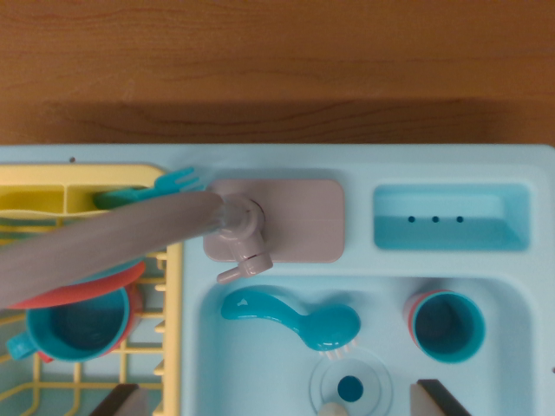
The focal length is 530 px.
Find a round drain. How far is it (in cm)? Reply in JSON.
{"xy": [349, 388], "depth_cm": 37.9}
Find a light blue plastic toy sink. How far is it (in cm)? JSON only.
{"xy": [285, 173], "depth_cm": 32.9}
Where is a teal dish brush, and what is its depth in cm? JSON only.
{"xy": [291, 316], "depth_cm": 36.8}
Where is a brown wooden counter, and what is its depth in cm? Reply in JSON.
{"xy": [277, 61], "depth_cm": 43.6}
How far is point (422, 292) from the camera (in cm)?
37.4
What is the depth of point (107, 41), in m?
0.45
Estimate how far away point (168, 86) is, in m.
0.44
